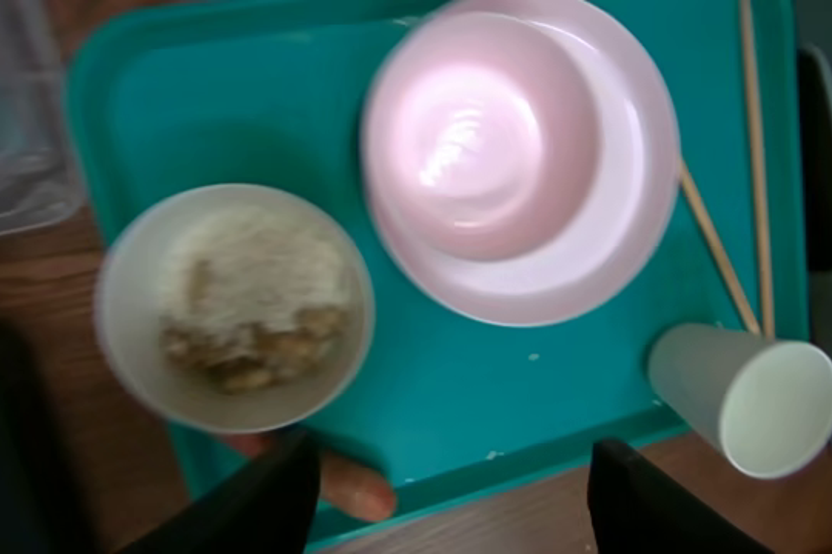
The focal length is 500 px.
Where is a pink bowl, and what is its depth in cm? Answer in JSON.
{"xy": [479, 131], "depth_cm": 28.7}
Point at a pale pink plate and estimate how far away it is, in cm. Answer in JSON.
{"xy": [532, 290], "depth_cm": 30.8}
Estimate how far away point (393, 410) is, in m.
0.307
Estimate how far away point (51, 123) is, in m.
0.239
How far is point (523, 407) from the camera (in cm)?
32.6
